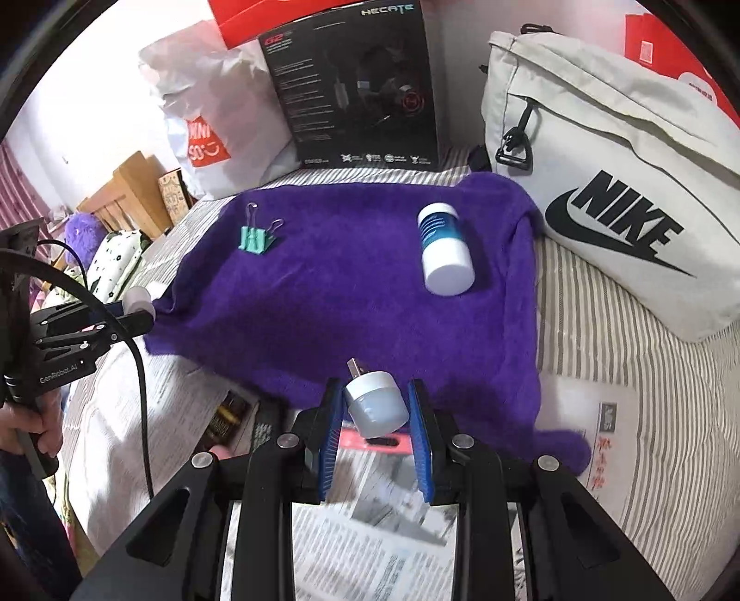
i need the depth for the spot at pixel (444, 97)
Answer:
Roughly 28.1 centimeters from the viewpoint.
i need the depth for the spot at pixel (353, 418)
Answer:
Roughly 11.2 centimeters from the viewpoint.
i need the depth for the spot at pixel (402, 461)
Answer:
Roughly 15.8 centimeters from the viewpoint.
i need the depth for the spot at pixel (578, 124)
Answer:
Roughly 14.1 centimeters from the viewpoint.
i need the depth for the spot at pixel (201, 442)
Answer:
Roughly 17.2 centimeters from the viewpoint.
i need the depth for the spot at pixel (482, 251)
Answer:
Roughly 23.0 centimeters from the viewpoint.
